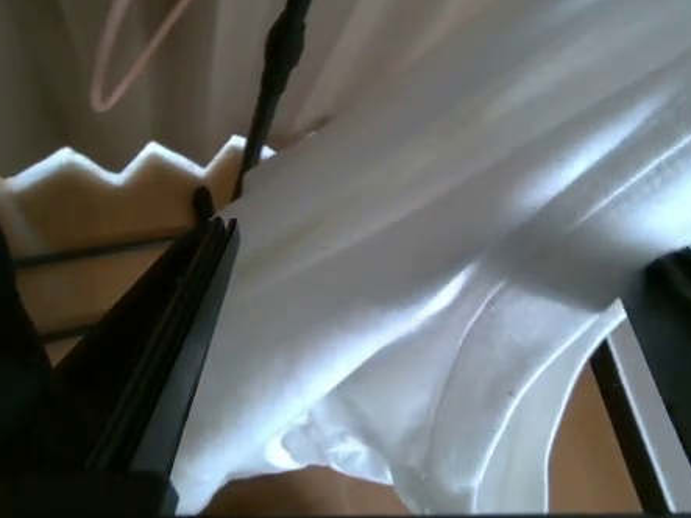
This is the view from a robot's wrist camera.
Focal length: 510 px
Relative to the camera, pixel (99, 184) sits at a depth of 1209 mm.
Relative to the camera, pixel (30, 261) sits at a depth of 1117 mm.
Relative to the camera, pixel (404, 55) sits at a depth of 1040 mm.
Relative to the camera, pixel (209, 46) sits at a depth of 859 mm.
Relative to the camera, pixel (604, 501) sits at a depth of 1347 mm.
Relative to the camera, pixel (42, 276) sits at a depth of 1116 mm.
